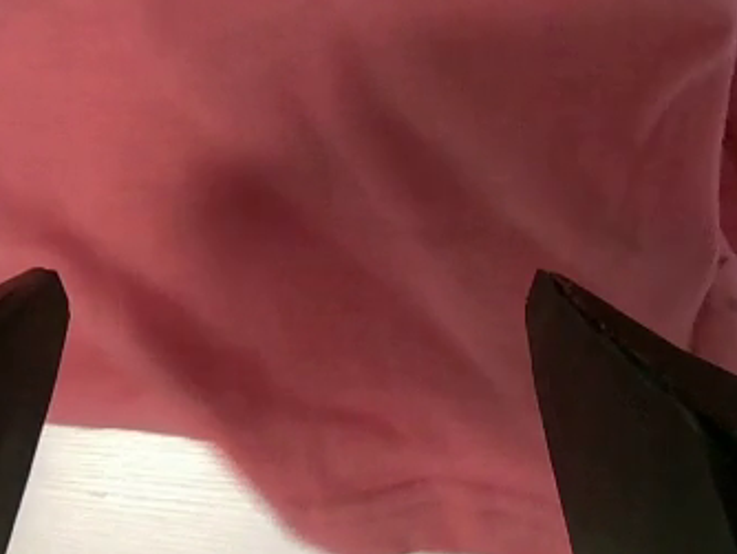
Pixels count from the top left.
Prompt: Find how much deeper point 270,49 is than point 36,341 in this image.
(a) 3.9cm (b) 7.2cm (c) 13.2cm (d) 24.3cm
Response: (a) 3.9cm

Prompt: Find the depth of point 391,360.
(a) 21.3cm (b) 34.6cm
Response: (a) 21.3cm

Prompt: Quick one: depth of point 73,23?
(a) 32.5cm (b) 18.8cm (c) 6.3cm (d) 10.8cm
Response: (b) 18.8cm

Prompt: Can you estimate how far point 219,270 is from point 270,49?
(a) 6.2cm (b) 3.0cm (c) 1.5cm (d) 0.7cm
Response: (a) 6.2cm

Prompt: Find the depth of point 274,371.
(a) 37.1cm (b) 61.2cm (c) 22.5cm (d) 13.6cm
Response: (c) 22.5cm

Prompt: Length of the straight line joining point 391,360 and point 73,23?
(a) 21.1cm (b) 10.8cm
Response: (b) 10.8cm

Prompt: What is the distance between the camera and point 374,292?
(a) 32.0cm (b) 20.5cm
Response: (b) 20.5cm

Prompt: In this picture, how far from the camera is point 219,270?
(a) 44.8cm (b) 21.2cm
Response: (b) 21.2cm

